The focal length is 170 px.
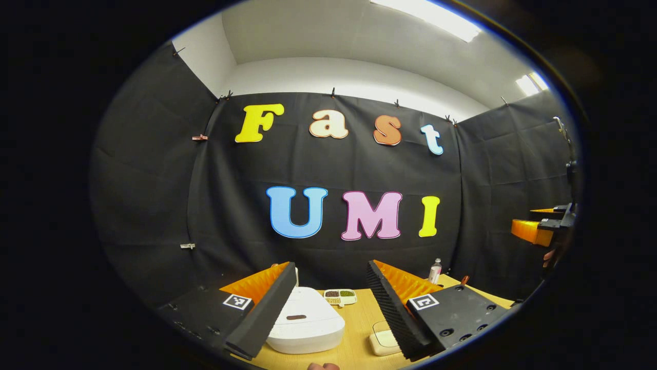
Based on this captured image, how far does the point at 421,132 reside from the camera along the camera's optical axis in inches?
38.58

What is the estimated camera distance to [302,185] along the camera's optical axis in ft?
2.90

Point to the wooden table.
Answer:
(354, 349)

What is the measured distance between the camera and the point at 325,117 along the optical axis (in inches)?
37.64

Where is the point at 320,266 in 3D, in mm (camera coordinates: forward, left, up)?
(818, 48, -495)

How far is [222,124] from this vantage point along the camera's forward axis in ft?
2.87

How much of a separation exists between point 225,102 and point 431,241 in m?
1.87

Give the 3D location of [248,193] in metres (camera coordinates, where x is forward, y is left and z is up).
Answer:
(0.839, 0.453, -0.038)

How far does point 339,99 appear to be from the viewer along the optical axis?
975 millimetres

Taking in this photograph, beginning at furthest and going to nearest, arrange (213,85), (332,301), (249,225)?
(213,85), (249,225), (332,301)

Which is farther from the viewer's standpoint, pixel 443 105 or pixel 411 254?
pixel 443 105

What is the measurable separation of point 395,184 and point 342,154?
1.229 ft

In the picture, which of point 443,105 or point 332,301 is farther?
point 443,105

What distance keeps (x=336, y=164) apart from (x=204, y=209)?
848 mm

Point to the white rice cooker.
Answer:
(307, 321)

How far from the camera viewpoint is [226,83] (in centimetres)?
98.4

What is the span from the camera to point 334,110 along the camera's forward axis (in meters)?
0.96

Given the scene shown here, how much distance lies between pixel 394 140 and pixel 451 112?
82.3 centimetres

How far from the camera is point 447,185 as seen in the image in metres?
0.95

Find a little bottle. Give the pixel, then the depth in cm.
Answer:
(434,270), 63.9 cm
